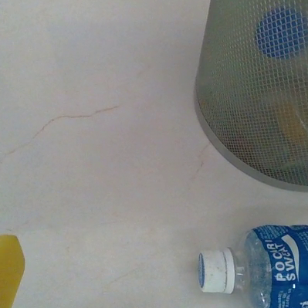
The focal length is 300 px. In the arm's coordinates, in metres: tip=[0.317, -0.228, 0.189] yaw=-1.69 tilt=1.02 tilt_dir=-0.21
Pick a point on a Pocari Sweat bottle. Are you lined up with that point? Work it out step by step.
Pocari Sweat bottle: at (280, 269)
Going straight down, the gripper lands at: (141, 296)
Gap right in the image ≈ 0.089 m
Gap up in the image ≈ 0.013 m
Image right, in the arm's axes = (cos(yaw), sin(yaw)) = (cos(-1.69), sin(-1.69)) = (-0.119, -0.993)
Image up, in the arm's axes = (-sin(yaw), cos(yaw)) = (0.993, -0.119)
Move = gap right × image right + gap up × image up = 0.089 × (-0.119, -0.993) + 0.013 × (0.993, -0.119) = (0.002, -0.090) m
New position = tip + move = (0.317, -0.228) + (0.002, -0.090) = (0.319, -0.318) m
Length of the move = √(0.002² + (-0.090)²) = 0.090 m
Lined up (within 0.02 m)? 0.090 ≥ 0.02, so no
